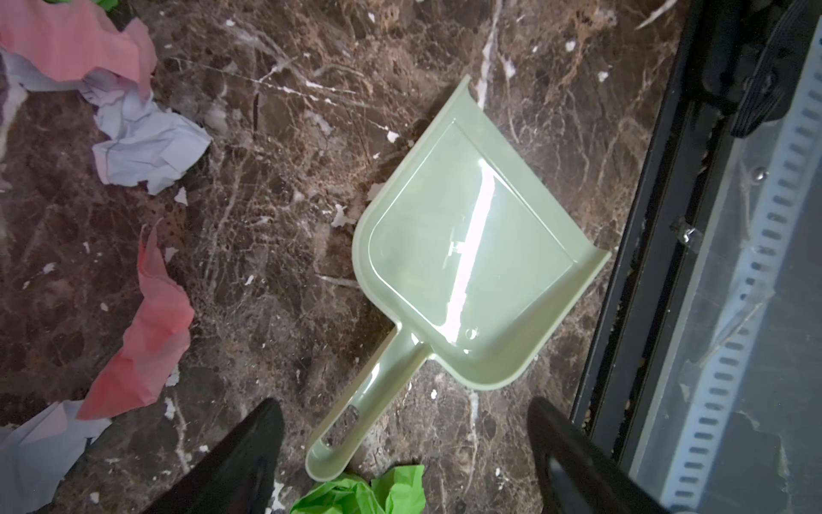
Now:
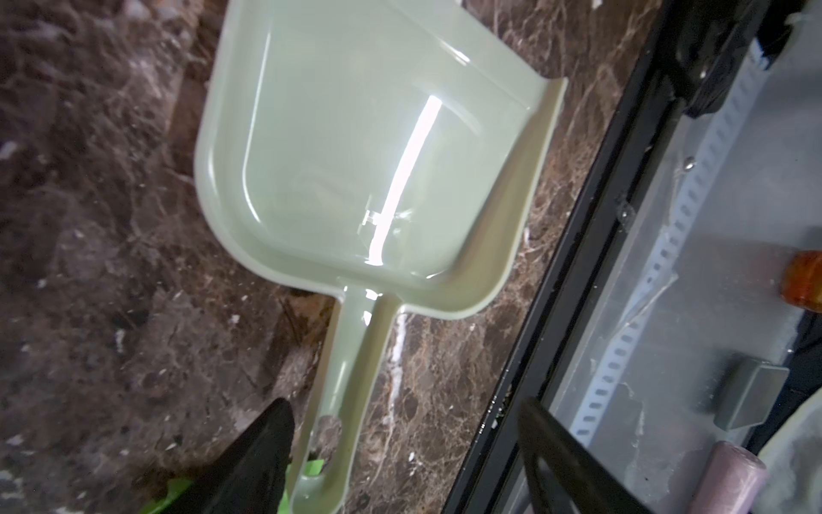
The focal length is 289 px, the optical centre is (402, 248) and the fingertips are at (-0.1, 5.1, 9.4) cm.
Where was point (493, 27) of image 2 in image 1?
[510, 129]
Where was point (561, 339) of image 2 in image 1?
[639, 364]
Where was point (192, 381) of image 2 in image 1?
[335, 402]
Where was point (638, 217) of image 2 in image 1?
[706, 237]
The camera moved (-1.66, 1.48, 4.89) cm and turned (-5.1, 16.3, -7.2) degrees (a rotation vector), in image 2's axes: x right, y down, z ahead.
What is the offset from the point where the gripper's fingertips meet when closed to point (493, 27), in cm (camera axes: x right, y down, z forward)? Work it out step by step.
Match in image 1: (510, 129)
Lens distortion: small
Without the rotation = (510, 129) rotated by (5.1, -16.3, 7.2) degrees = (441, 116)
Disparity in y = 116 − 27 = 89 px
Pixels from centre = 116 − 248 = -132 px
Depth = (focal length × move down − pixels from centre × move ahead) ÷ disparity = (289 × 1.48 − (-132) × 4.89) ÷ 89 = (427.72 − (-645.48)) ÷ 89 = 1073.2 ÷ 89 = 12.1 cm
Right of the camera ≈ 3.8 cm
Down from the camera ≈ -8.7 cm
Offset = (right, down, depth) − fingertips = (3.8, -8.7, 12.1) − (-0.1, 5.1, 9.4) = (3.9, -13.8, 2.7) cm
Is that point where the fingertips would close? no
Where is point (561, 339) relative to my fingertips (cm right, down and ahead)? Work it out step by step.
Match in image 1: (639, 364)
Lens distortion: small
Without the rotation = (639, 364) rotated by (5.1, -16.3, 7.2) degrees = (509, 339)
Disparity in x = 509 − 561 = -52 px
Pixels from centre = 509 − 402 = 107 px
Depth = (focal length × move right − pixels from centre × move ahead) ÷ disparity = (289 × (-1.66) − 107 × 4.89) ÷ (-52) = (-479.74 − 523.23) ÷ (-52) = -1002.97 ÷ (-52) = 19.3 cm
Right of the camera ≈ 10.7 cm
Down from the camera ≈ 5.6 cm
Offset = (right, down, depth) − fingertips = (10.7, 5.6, 19.3) − (-0.1, 5.1, 9.4) = (10.8, 0.5, 9.9) cm
Is that point where the fingertips would close? no
